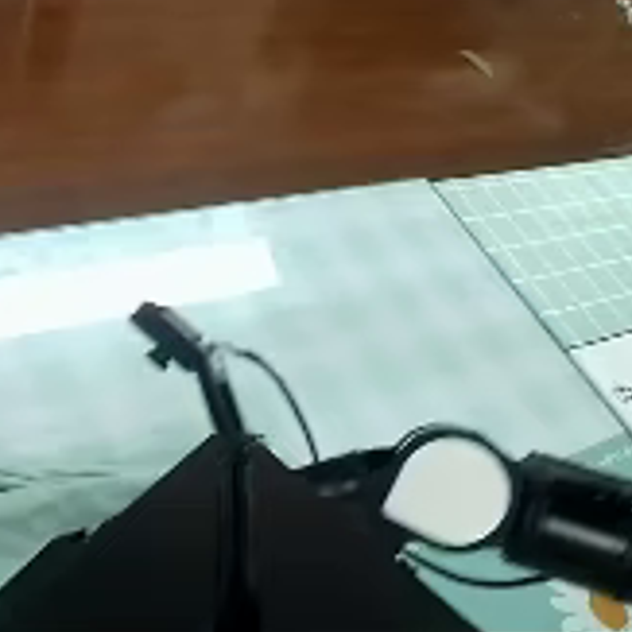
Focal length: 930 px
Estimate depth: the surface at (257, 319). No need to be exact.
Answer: Looks like 86 cm.
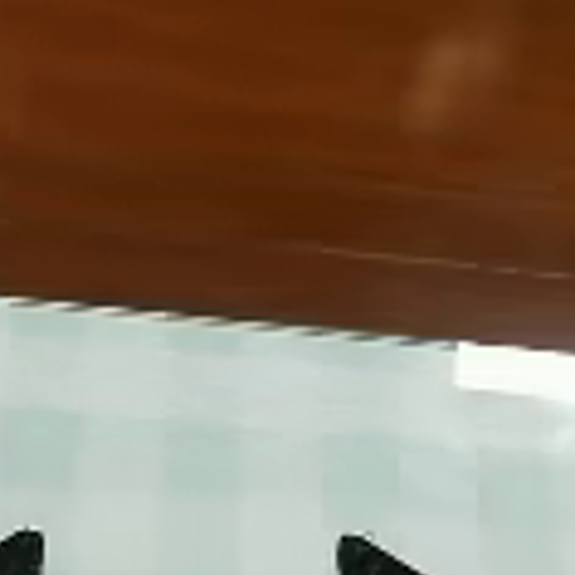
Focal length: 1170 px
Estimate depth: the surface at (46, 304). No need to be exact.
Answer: Looks like 59 cm.
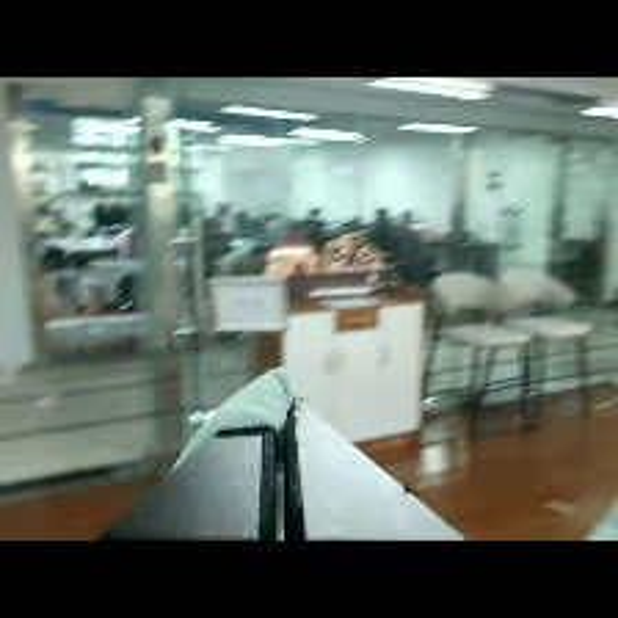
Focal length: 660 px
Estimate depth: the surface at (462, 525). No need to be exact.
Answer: Looks like 284 cm.
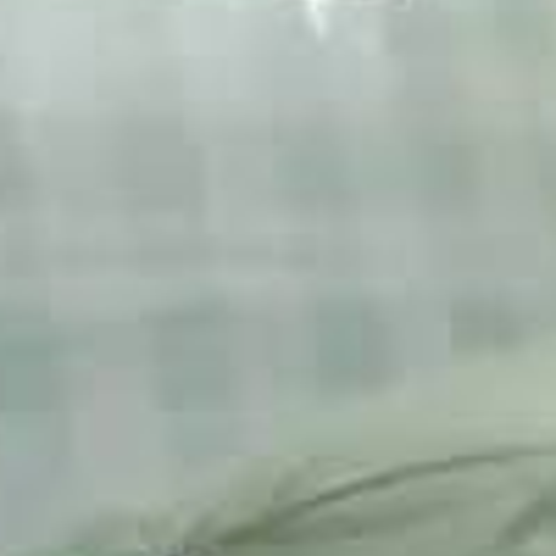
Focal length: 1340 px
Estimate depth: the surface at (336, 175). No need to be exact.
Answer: Looks like 59 cm.
